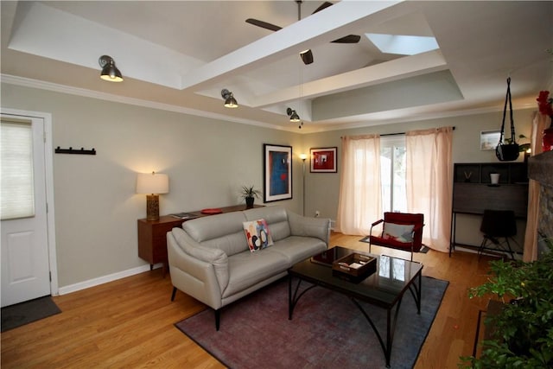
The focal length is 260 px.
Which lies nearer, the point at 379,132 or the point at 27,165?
the point at 27,165

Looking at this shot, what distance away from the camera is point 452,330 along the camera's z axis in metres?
2.33

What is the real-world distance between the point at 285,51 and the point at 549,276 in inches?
82.4

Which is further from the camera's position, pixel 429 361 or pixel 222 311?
pixel 222 311

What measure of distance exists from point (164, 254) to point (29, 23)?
2629 mm

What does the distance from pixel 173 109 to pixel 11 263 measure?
2577mm

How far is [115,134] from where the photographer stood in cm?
335

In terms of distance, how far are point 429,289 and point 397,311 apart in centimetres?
142

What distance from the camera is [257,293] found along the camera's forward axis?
304cm

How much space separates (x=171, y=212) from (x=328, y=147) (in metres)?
3.69

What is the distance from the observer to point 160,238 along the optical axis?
3.36m

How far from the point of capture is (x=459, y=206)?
4258mm

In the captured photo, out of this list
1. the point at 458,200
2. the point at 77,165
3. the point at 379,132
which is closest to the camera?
the point at 77,165

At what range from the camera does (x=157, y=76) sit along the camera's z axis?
9.62ft

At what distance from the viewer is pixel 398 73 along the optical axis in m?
2.81

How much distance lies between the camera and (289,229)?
13.0 feet

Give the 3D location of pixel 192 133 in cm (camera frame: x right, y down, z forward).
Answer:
(-134, -81, 417)

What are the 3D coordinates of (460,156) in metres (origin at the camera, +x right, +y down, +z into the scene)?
(3.09, -0.47, 4.41)

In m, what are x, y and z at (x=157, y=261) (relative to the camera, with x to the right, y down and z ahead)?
(-1.52, 0.99, 3.36)

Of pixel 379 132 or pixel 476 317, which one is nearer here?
pixel 476 317

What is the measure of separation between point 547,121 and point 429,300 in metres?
2.50

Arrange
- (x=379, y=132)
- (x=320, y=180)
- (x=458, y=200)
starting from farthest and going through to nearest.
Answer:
1. (x=320, y=180)
2. (x=379, y=132)
3. (x=458, y=200)

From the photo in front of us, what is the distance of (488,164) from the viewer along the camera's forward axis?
414cm
